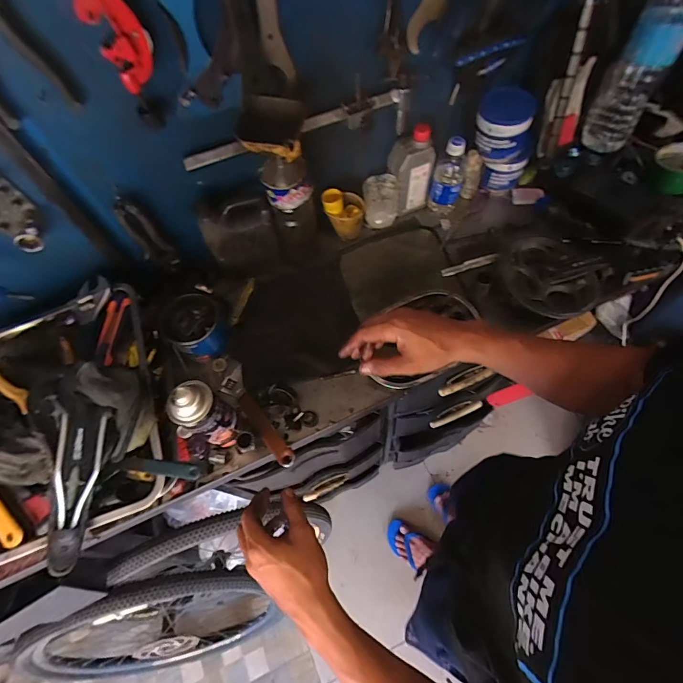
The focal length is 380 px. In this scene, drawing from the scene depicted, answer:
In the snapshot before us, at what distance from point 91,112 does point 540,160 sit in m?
0.833

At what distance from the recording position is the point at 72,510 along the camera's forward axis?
515mm

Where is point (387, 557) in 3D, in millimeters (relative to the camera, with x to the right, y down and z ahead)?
(155, 727, 1289)

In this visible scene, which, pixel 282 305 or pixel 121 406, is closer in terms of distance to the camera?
pixel 121 406

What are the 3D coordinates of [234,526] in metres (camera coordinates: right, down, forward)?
(-0.238, 0.411, 0.852)

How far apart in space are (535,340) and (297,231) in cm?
45.8

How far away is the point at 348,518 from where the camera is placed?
133.9cm

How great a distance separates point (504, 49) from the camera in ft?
2.096

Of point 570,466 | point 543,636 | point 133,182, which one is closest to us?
point 543,636

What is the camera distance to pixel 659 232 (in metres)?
0.657

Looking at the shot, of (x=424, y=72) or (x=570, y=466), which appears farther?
(x=424, y=72)

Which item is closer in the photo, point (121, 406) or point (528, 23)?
point (121, 406)

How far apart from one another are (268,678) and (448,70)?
164.8 centimetres

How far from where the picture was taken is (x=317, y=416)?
661 millimetres

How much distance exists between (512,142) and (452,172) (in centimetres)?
12.0

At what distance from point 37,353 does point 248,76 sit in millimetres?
538

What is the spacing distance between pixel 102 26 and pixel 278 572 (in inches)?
24.80

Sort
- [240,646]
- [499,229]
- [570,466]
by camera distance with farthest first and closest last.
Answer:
1. [240,646]
2. [499,229]
3. [570,466]

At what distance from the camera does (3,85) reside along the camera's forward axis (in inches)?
17.86

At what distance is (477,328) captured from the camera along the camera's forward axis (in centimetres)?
46.8

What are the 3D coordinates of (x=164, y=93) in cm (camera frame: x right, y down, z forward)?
(-23.6, -33.0, 51.0)

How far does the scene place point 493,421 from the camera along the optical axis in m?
1.458

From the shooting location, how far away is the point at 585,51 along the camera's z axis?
0.687 metres
